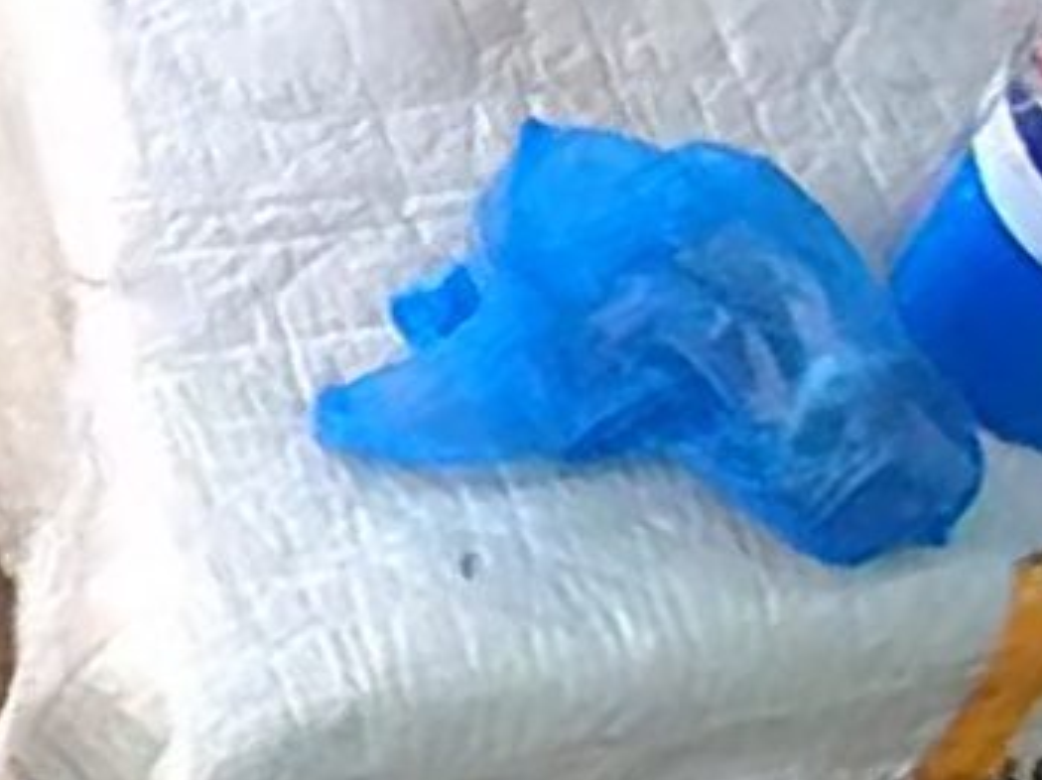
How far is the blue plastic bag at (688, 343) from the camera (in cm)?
94.3
